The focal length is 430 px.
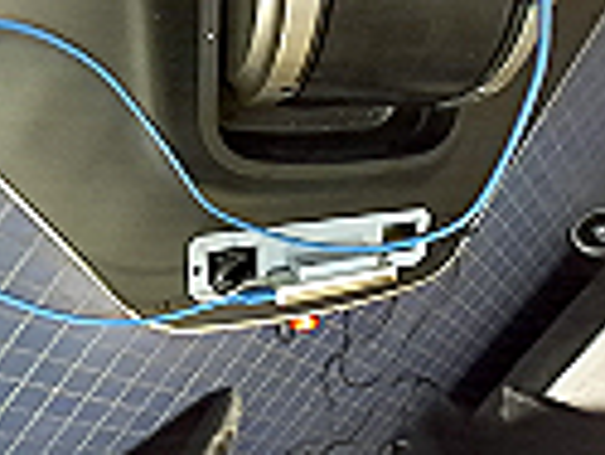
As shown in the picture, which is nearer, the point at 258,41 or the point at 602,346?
the point at 258,41

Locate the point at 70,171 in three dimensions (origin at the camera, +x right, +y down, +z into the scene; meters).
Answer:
(-0.137, -0.033, 0.254)

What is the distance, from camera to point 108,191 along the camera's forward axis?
26.8 centimetres

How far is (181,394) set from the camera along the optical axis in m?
0.801

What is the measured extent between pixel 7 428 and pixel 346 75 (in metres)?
0.766

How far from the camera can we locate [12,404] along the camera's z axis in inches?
25.62

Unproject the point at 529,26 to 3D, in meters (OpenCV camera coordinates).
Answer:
(0.130, -0.115, 0.253)

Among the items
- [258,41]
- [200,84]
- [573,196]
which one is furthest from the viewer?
[573,196]

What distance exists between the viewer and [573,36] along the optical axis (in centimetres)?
41.1

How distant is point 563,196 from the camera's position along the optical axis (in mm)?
1098

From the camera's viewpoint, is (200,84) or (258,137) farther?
(258,137)

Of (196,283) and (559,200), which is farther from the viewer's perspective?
(559,200)

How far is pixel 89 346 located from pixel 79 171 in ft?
1.679

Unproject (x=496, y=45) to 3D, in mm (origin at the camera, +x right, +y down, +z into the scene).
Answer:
(112, -105, 255)

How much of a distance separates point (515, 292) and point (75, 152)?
3.944 ft

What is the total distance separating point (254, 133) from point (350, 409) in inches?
36.44

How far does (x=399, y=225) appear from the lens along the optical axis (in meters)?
0.386

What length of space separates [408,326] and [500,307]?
0.326 m

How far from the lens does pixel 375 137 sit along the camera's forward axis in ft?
1.197

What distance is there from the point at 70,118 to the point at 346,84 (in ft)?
0.516

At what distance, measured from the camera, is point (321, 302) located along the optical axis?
0.377 metres

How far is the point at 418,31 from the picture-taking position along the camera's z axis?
0.739 ft

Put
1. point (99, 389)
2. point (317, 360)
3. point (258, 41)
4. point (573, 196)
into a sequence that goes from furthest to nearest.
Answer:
point (573, 196)
point (317, 360)
point (99, 389)
point (258, 41)
